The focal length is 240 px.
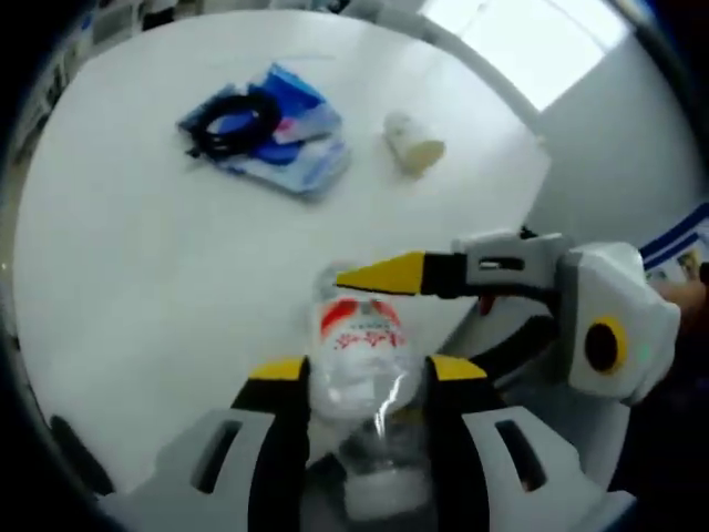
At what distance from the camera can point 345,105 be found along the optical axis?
1.086ft

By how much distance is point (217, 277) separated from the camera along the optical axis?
174 mm

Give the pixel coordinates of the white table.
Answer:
(133, 277)

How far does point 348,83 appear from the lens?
1.205 feet

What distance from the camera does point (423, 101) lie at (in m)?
0.473

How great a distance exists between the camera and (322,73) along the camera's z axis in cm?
35.0

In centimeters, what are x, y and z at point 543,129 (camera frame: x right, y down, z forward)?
(164.8, -120.1, 142.5)

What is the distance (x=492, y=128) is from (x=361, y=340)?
896mm

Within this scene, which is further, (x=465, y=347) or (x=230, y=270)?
(x=465, y=347)

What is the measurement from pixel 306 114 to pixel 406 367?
26.4 cm

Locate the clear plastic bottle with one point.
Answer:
(360, 344)

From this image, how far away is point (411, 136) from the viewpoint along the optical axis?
11.12 inches

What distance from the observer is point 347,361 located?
0.290 ft

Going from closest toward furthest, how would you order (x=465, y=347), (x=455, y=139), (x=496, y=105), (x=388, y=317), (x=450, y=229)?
(x=388, y=317) < (x=465, y=347) < (x=450, y=229) < (x=455, y=139) < (x=496, y=105)

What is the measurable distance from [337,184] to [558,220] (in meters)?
2.306

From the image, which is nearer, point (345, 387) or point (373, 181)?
point (345, 387)

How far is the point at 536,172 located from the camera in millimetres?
751

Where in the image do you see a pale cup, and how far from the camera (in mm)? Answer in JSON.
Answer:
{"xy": [412, 142], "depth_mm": 279}

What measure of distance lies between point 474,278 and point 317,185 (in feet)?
0.584

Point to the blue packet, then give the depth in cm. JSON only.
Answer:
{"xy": [283, 144], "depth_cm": 23.3}

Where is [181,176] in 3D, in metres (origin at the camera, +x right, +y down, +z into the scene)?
(-0.192, -0.088, 0.181)
